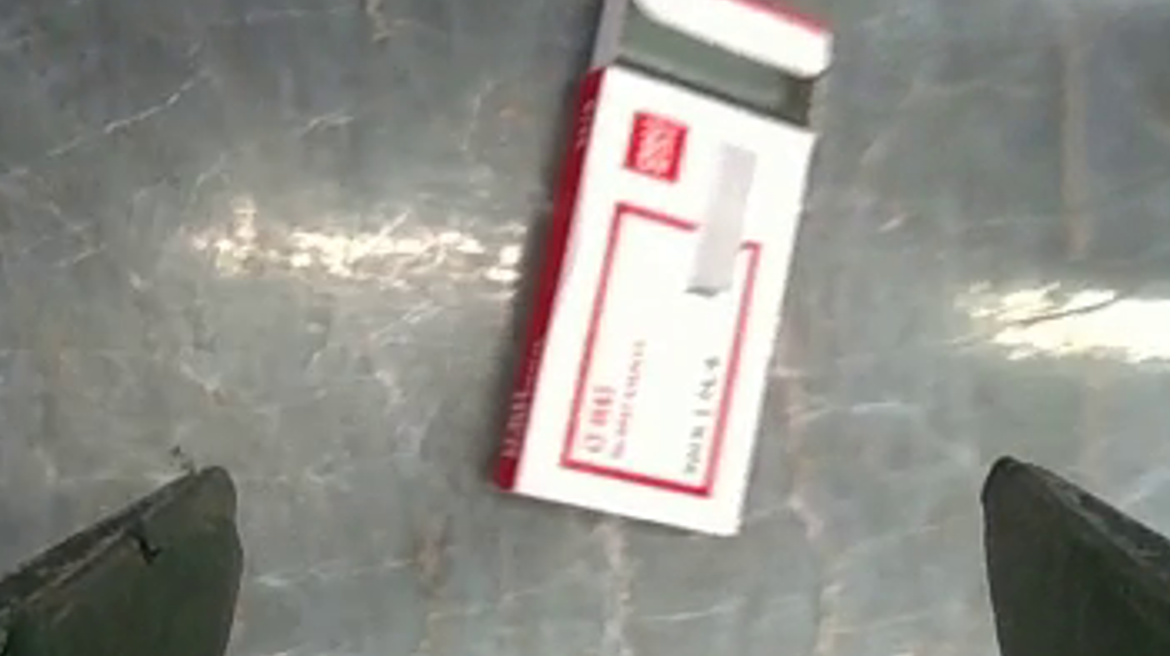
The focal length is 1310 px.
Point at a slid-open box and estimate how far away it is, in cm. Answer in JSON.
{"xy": [685, 168], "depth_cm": 21.1}
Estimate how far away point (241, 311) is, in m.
0.193
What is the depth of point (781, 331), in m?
0.231
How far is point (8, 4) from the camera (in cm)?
18.1
